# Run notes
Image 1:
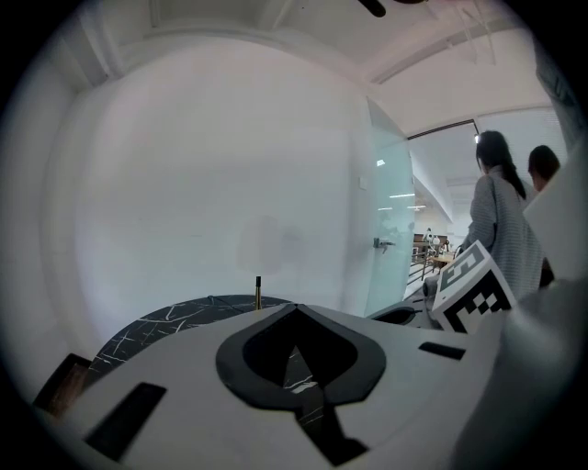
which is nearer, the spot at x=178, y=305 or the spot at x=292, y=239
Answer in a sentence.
Weighing the spot at x=178, y=305 against the spot at x=292, y=239 for camera distance, the nearer is the spot at x=178, y=305.

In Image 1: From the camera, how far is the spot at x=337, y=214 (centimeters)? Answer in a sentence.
The picture puts the spot at x=337, y=214 at a depth of 86.3 cm.

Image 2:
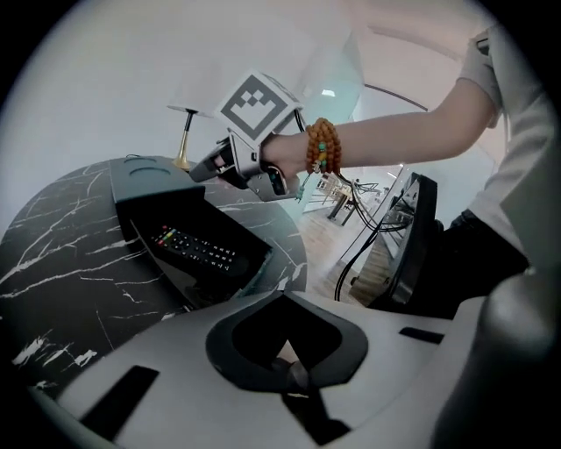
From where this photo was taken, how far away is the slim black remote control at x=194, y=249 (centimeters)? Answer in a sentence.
The camera is separated from the slim black remote control at x=194, y=249 by 15.9 cm.

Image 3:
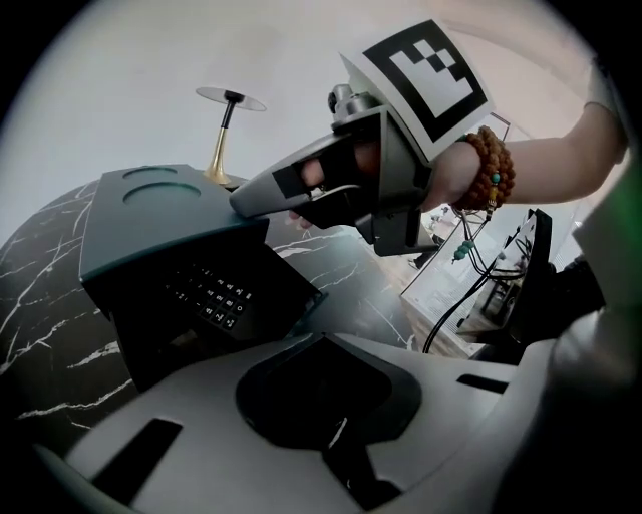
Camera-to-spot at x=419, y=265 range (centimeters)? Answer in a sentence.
From the lens, the spot at x=419, y=265 is about 245.3 cm away.

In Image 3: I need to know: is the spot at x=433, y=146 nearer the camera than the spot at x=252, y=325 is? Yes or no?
yes

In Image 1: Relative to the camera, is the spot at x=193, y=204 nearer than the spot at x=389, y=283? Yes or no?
yes

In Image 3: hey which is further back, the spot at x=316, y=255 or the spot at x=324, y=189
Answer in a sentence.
Out of the spot at x=316, y=255 and the spot at x=324, y=189, the one further from the camera is the spot at x=316, y=255.

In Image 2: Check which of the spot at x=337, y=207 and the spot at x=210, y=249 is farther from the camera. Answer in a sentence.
Depth comparison of the spot at x=337, y=207 and the spot at x=210, y=249: the farther is the spot at x=337, y=207.

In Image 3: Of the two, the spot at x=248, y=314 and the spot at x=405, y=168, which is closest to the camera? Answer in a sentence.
Comparing the spot at x=248, y=314 and the spot at x=405, y=168, the smaller distance from the camera belongs to the spot at x=405, y=168.

